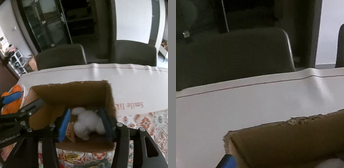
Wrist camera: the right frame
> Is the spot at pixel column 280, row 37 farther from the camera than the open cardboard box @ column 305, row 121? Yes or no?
yes
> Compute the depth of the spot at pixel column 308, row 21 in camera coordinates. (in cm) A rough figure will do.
132 cm
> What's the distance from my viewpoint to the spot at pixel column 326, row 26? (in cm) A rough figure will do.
121 cm
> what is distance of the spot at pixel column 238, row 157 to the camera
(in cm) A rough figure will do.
19 cm
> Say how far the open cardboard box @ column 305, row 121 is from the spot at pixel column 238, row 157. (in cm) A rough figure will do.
9 cm
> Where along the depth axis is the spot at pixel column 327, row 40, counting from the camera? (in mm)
1301 mm
